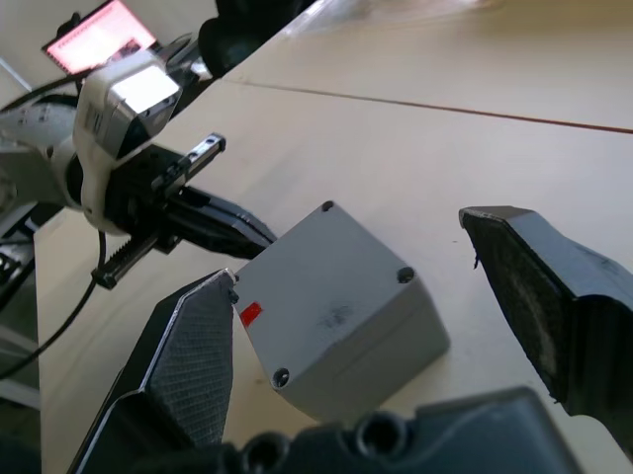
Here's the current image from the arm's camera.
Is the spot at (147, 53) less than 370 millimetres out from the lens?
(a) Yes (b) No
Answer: (a)
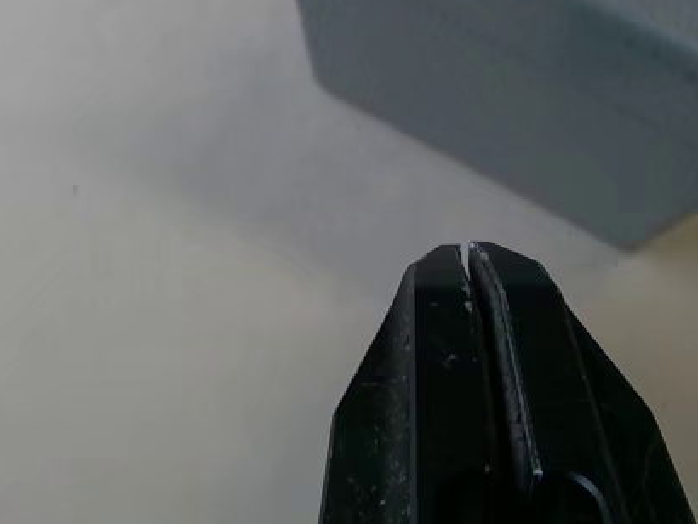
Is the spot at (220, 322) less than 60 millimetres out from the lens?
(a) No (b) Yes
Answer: (a)
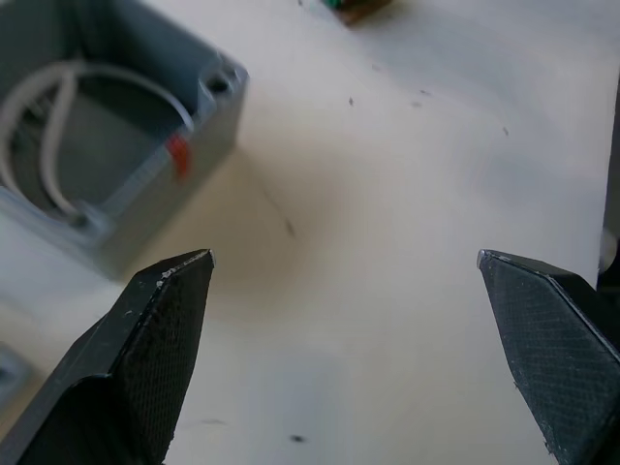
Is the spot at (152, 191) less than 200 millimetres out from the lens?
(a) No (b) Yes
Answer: (b)
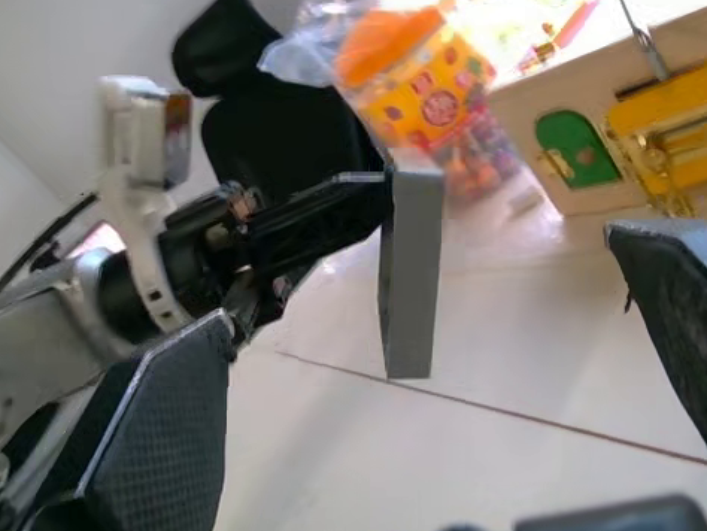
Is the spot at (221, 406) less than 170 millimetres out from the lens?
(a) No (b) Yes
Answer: (b)
